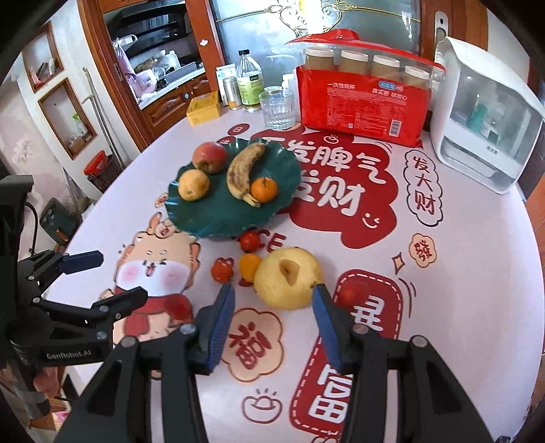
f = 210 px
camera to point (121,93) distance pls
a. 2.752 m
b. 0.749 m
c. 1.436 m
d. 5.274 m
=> b
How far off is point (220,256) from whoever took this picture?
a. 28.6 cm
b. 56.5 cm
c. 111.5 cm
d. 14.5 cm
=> a
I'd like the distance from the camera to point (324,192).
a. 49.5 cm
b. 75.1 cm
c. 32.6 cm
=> c
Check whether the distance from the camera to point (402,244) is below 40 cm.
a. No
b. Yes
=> b
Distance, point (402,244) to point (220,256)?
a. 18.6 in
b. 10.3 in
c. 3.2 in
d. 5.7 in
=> b
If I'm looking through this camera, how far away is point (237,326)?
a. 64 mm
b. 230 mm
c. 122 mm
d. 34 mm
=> b
